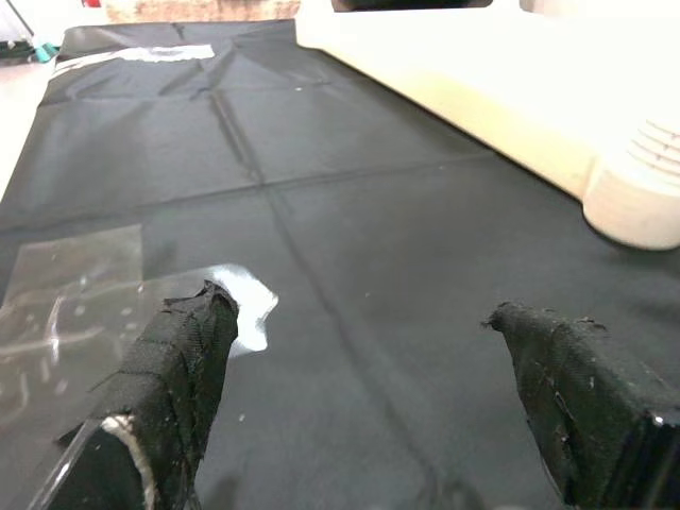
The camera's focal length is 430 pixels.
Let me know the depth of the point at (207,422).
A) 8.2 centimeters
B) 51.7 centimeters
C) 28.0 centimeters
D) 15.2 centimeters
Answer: A)
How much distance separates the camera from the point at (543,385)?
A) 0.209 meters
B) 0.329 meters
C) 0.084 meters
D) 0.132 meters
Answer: C)
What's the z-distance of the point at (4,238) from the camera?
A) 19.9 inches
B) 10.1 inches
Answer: B)
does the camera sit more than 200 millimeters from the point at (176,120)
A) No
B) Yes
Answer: B)
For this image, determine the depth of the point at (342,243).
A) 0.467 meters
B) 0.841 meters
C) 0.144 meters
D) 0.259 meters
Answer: D)
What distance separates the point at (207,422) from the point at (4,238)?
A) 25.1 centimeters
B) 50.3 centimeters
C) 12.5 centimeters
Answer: A)
